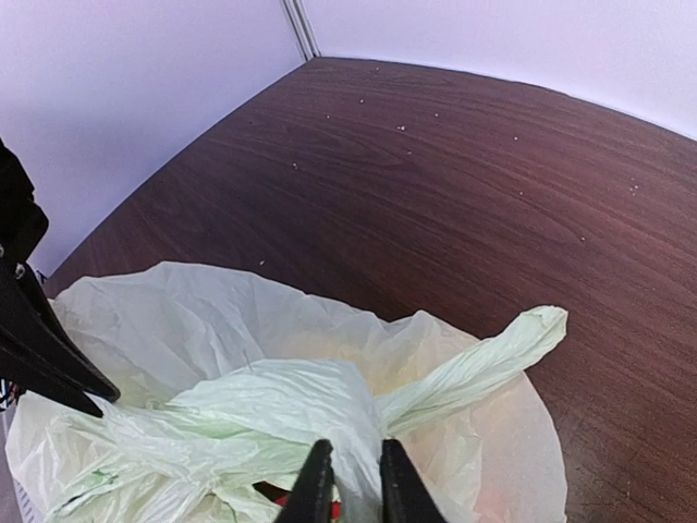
How far from the camera would you say pixel (362, 209) is?
=> 14.3 in
Is the separation between pixel (249, 167) and the camera under 10 in?
=> Nope
Need depth of pixel (602, 40) from the camera.
=> 13.0 in
Is pixel (231, 244) nearer to the camera than pixel (346, 486), or the other way round?
=> Pixel (346, 486)
For this image, determine the depth of pixel (358, 64).
=> 24.0 in
Distance, pixel (249, 167) to pixel (231, 244)?
=> 5.6 in
Pixel (424, 302) is how far from the camera?
=> 11.1 in
